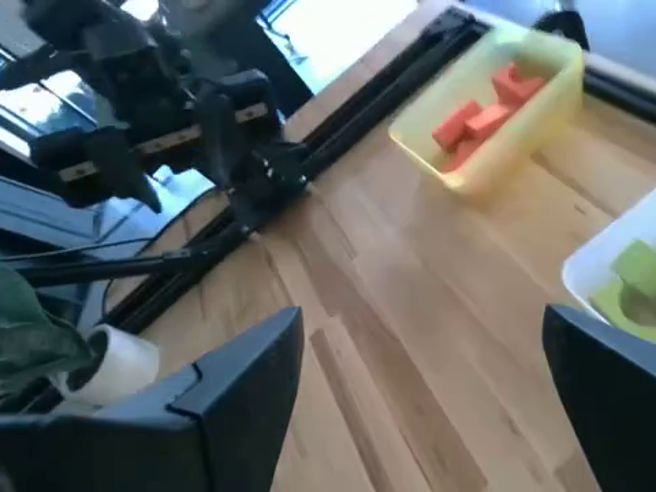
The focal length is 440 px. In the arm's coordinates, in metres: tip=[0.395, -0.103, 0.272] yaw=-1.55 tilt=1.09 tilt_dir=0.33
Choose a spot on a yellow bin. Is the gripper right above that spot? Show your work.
Yellow bin: at (545, 55)
Where the gripper would land: (605, 489)
Gap right in the image: about 0.063 m (measured parallel to the ground, though from here the point appears left of the landing spot)
Gap up in the image: about 0.394 m
Image right, in the arm's axes = (cos(yaw), sin(yaw)) = (cos(-1.55), sin(-1.55)) = (0.021, -1.000)
Image up, in the arm's axes = (-sin(yaw), cos(yaw)) = (1.000, 0.021)
Move = gap right * image right + gap up * image up = 0.063 * (0.021, -1.000) + 0.394 * (1.000, 0.021) = (0.395, -0.055) m
Goal = tip + move = (0.395, -0.103) + (0.395, -0.055) = (0.790, -0.158) m
Distance to move = sqrt(0.395^2 + (-0.055)^2) = 0.399 m
Lined up (within 0.02 m)? 0.399 >= 0.02, so no
